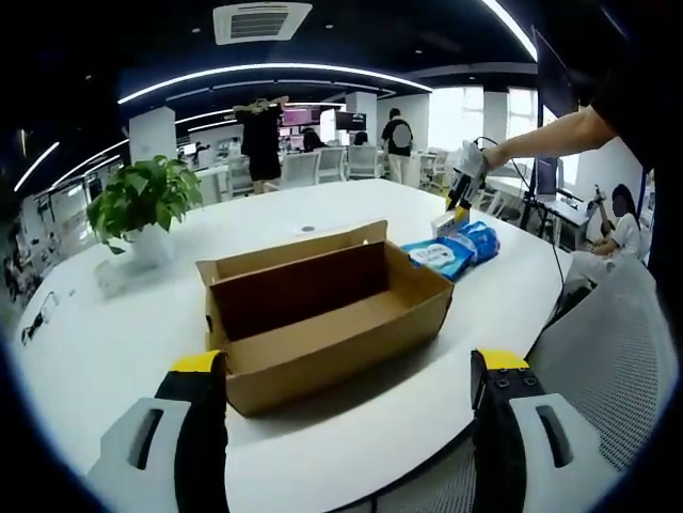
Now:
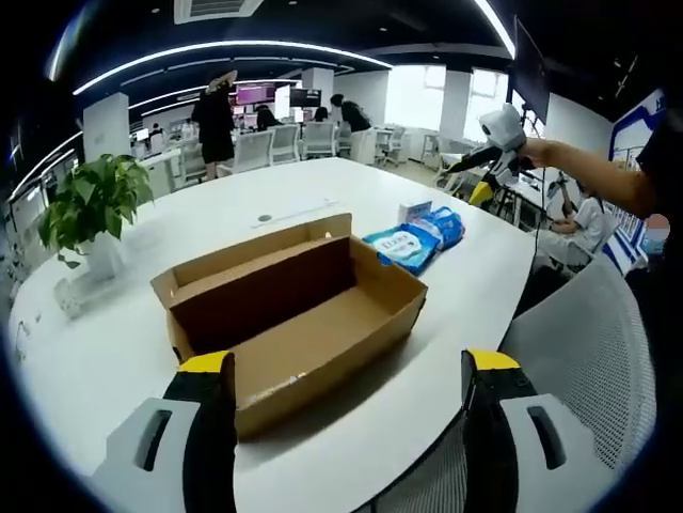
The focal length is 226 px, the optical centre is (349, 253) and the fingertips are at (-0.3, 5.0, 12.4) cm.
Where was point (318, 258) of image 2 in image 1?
[354, 259]
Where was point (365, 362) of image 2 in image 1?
[389, 354]
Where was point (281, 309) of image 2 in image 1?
[315, 303]
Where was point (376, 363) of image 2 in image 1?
[401, 359]
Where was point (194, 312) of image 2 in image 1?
[233, 294]
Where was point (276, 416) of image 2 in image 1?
[294, 393]
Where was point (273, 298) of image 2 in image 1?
[309, 291]
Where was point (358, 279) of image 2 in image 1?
[391, 283]
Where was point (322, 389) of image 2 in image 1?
[344, 372]
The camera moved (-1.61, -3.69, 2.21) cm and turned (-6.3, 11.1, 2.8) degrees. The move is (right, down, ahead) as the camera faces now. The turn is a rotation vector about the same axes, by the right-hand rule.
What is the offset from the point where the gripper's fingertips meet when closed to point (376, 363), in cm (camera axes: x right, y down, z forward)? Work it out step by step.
Match in image 1: (401, 359)
Lens distortion: small
Corrected for the turn = (401, 359) rotated by (6.3, -11.1, -2.8) degrees = (359, 326)
Disparity in y = 326 − 363 = -37 px
Pixels from centre = 326 − 253 = 73 px
Depth = (focal length × move down − pixels from centre × move ahead) / disparity = (226 × (-3.69) − 73 × 2.21) / (-37) = (-833.94 − 161.33) / (-37) = -995.27 / (-37) = 26.9 cm
Right of the camera ≈ 3.5 cm
Down from the camera ≈ 14.3 cm
Offset = (right, down, depth) − fingertips = (3.5, 14.3, 26.9) − (-0.3, 5.0, 12.4) = (3.8, 9.3, 14.5) cm
If I closed now, would that point be between the fingertips? no
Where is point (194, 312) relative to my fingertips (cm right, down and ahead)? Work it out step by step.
Match in image 1: (233, 294)
Lens distortion: too large to triangulate
Depth by eye ≈ 22.4 cm
Right of the camera ≈ -19.1 cm
Down from the camera ≈ 7.2 cm
Offset = (right, down, depth) − fingertips = (-19.1, 7.2, 22.4) − (-0.3, 5.0, 12.4) = (-18.8, 2.2, 10.0) cm
If I closed now, would that point be between the fingertips? no
